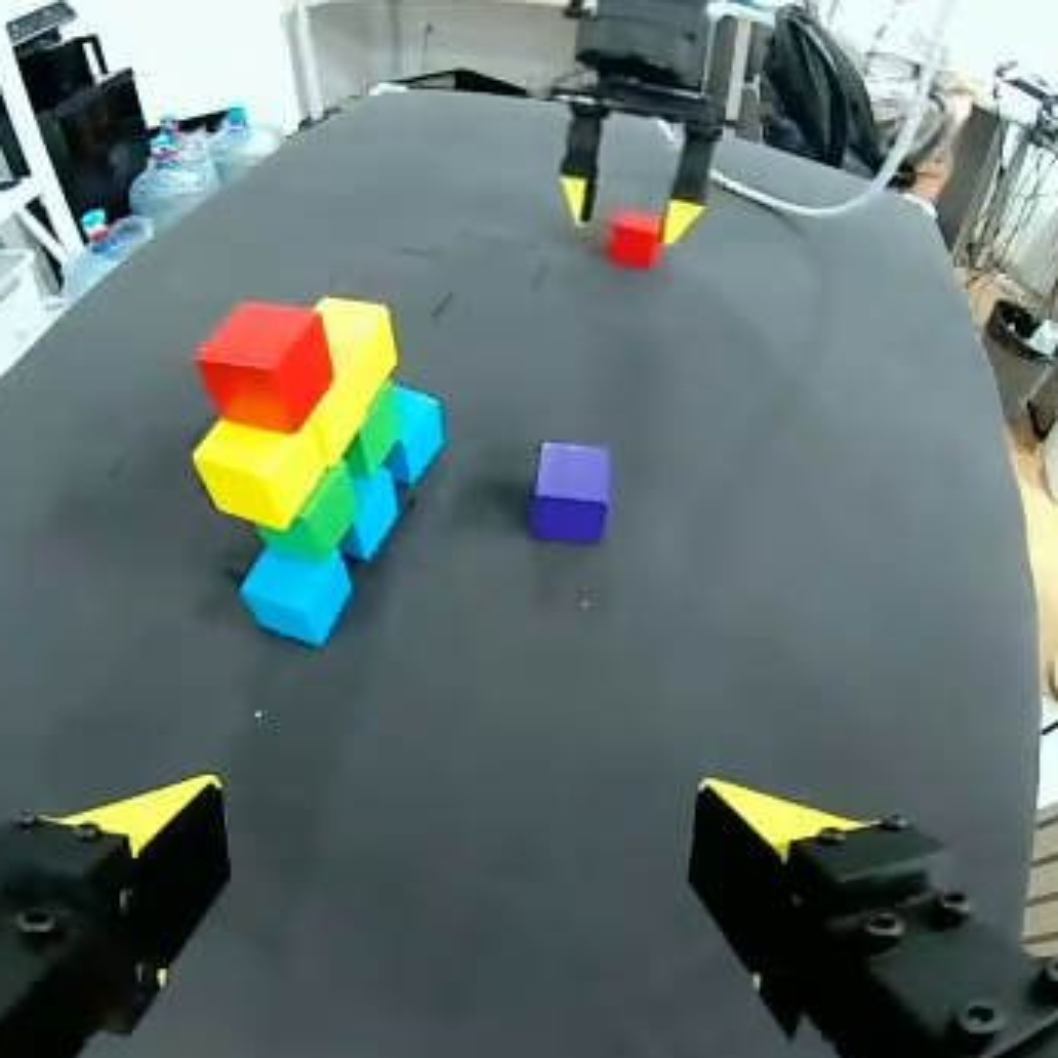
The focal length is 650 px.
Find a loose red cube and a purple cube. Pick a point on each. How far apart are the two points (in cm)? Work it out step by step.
Loose red cube: at (635, 241), depth ≈ 39.1 cm
Purple cube: at (570, 490), depth ≈ 25.9 cm
Offset across the image ≈ 20.0 cm
Depth offset = 39.1 - 25.9 = 13.2 cm
Straight-line distance = sqrt(offset across the image^2 + depth offset^2) = sqrt(20.0^2 + 13.2^2) = 24.0 cm
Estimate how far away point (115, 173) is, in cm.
143.2
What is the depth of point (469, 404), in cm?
33.2
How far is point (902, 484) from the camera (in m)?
0.294
